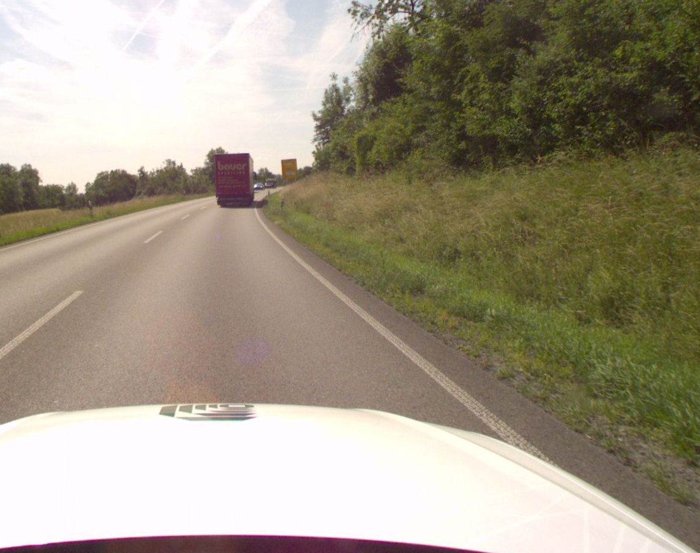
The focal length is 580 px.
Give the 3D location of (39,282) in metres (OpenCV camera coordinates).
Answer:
(-5.09, 0.19, 8.78)

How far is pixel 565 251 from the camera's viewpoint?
8398mm

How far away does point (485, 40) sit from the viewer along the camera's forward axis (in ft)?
55.8

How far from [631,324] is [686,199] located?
1740 mm

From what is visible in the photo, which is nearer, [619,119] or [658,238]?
[658,238]

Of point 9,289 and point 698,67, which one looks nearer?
point 9,289

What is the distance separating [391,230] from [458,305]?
7.87 m

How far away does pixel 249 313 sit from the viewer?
7.11m

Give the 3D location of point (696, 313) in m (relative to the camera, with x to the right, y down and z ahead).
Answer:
(3.04, 0.26, 6.49)

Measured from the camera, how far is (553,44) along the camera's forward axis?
14.5 metres

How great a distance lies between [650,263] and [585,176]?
3.17 meters

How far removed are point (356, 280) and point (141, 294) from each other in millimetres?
3419

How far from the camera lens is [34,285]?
845 cm

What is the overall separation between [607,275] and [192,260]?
24.0 feet

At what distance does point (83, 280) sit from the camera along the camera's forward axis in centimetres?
902

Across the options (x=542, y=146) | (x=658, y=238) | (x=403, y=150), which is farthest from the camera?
(x=403, y=150)

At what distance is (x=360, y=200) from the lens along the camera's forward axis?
2218cm

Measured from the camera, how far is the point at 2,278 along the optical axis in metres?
9.07

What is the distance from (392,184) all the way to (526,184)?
361 inches

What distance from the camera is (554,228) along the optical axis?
10.6 meters

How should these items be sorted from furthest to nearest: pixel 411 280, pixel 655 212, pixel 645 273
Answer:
pixel 411 280 → pixel 655 212 → pixel 645 273

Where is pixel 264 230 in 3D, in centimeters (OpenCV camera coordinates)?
(-302, -150, 1991)

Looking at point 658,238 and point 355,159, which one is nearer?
point 658,238
